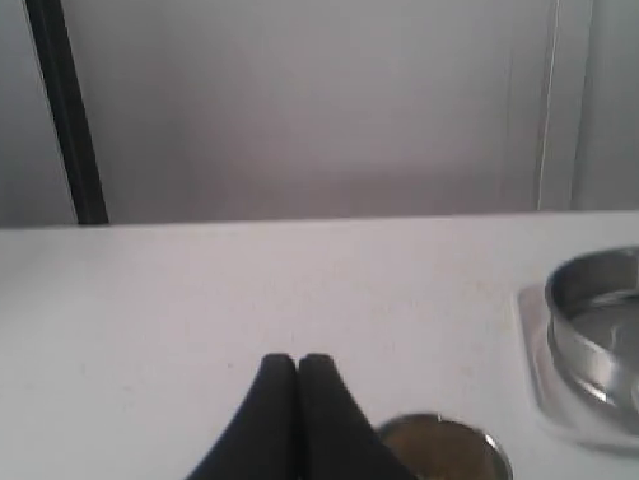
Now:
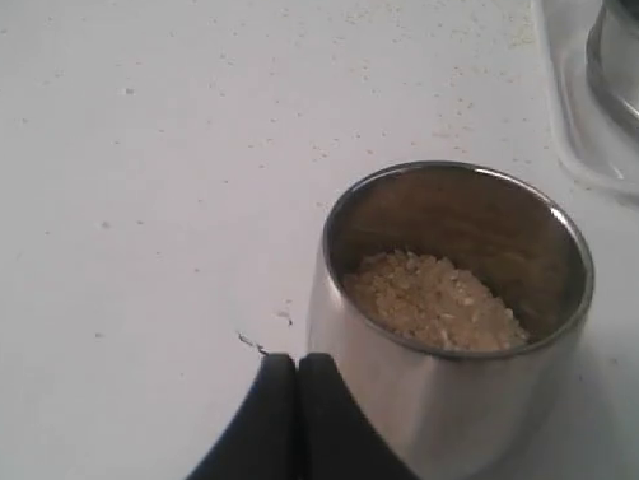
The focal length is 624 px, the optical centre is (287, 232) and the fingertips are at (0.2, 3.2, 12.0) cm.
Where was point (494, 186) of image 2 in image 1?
[454, 429]
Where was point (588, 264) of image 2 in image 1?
[509, 469]
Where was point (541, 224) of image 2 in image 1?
[486, 447]
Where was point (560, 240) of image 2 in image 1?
[493, 457]
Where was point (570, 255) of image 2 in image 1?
[501, 464]
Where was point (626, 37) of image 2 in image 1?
[564, 329]
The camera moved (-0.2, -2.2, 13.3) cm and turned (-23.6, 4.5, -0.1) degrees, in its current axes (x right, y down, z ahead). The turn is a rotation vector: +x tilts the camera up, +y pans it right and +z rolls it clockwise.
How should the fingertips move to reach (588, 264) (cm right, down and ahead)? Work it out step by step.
Same point in image 1: (509, 469)
Lens distortion: small
With the camera's turn undone = (509, 469) rotated by (23.6, -4.5, 0.1) degrees = (442, 199)
Parallax in x = 442 - 588 = -146 px
Pixels from centre = 442 - 287 = 155 px
Depth = (focal length × move right - pixels from centre × move ahead) / parallax = (624 × (-0.2) - 155 × 13.3) / (-146) = (-124.8 - 2061.5) / (-146) = -2186.3 / (-146) = 15.0 cm
Right of the camera = (x - centre x) × depth / focal length = (588 - 287) × 15.0 / 624 = 7.2 cm
Down from the camera = (y - centre y) × depth / focal length = (264 - 232) × 15.0 / 624 = 0.8 cm
Offset = (right, down, depth) - fingertips = (7.2, 0.8, 15.0) - (0.2, 3.2, 12.0) = (7.0, -2.4, 3.0) cm
Would closing now pinch that exact spot? no
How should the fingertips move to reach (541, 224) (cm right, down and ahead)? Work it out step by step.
Same point in image 1: (486, 447)
Lens distortion: small
With the camera's turn undone = (486, 447) rotated by (23.6, -4.5, 0.1) degrees = (424, 180)
Parallax in x = 424 - 541 = -117 px
Pixels from centre = 424 - 287 = 137 px
Depth = (focal length × move right - pixels from centre × move ahead) / parallax = (624 × (-0.2) - 137 × 13.3) / (-117) = (-124.8 - 1822.1) / (-117) = -1946.9 / (-117) = 16.6 cm
Right of the camera = (x - centre x) × depth / focal length = (541 - 287) × 16.6 / 624 = 6.8 cm
Down from the camera = (y - centre y) × depth / focal length = (224 - 232) × 16.6 / 624 = -0.2 cm
Offset = (right, down, depth) - fingertips = (6.8, -0.2, 16.6) - (0.2, 3.2, 12.0) = (6.6, -3.4, 4.6) cm
Would closing now pinch that exact spot? no
